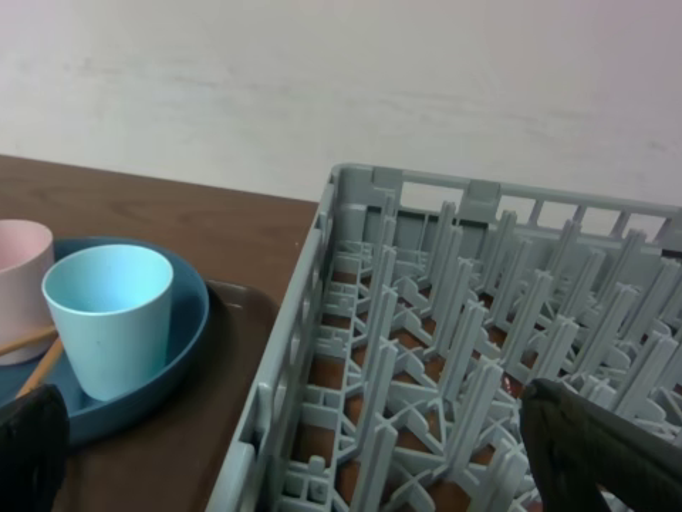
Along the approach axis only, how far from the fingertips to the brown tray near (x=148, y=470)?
11.9 centimetres
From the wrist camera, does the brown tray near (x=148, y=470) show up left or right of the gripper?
left
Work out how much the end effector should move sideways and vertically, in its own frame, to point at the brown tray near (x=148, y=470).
left 8.0 centimetres / down 15.4 centimetres
